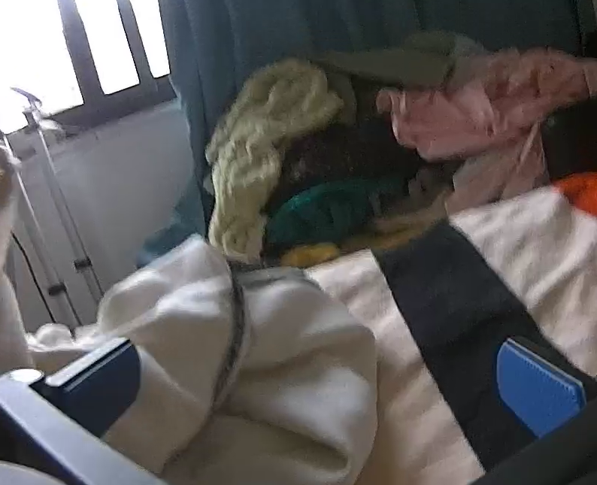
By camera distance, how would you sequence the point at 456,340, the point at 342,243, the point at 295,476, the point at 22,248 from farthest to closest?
the point at 22,248
the point at 342,243
the point at 456,340
the point at 295,476

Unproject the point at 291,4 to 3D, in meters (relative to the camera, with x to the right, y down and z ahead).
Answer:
(-0.027, -0.736, 1.633)

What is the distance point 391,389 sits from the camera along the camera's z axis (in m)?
0.351

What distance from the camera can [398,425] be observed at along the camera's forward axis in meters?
0.316

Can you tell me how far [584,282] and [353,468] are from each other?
0.235m

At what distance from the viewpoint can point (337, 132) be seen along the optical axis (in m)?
1.351

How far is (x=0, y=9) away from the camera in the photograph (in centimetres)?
166.9

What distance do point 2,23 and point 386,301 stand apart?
1.853 meters

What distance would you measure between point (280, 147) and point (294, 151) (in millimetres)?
37

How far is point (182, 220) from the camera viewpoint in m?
1.586

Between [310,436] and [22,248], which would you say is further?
[22,248]

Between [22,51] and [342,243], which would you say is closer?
[342,243]

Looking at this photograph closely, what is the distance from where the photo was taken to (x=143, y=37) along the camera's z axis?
178.0 centimetres

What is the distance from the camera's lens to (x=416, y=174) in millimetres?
1294

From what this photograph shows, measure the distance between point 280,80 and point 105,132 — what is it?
0.590 meters

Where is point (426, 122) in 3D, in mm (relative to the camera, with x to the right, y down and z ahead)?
(301, -281, 1281)

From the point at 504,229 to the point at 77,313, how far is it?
1.435m

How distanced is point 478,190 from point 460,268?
80.0 centimetres

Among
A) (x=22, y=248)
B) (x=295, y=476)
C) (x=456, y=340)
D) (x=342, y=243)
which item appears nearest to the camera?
(x=295, y=476)

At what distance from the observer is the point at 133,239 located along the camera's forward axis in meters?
1.713

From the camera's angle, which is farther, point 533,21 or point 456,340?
point 533,21

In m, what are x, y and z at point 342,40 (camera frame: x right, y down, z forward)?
(0.136, -0.642, 1.703)

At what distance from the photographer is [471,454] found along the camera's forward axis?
0.890 ft
